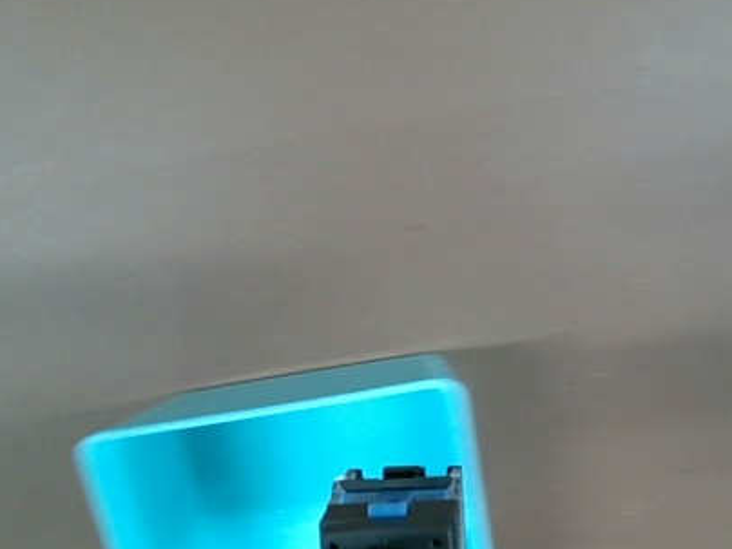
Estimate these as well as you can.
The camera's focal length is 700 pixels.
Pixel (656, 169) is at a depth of 301 mm.
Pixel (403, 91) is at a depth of 307 mm.
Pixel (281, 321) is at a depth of 326 mm.
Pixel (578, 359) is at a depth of 316 mm.
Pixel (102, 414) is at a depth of 340 mm.
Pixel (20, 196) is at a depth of 329 mm.
